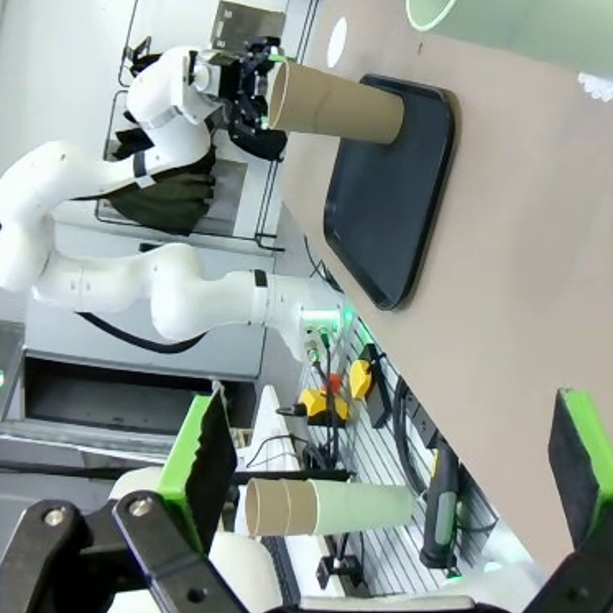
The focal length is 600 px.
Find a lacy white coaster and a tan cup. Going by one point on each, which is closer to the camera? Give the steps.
Lacy white coaster: at (605, 89), depth: about 41.4 cm
Tan cup: at (313, 101), depth: about 68.5 cm
Depths: 41.4 < 68.5
Closer to the camera: lacy white coaster
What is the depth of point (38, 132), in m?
3.993
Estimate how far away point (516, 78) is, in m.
0.526
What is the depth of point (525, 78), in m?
0.513
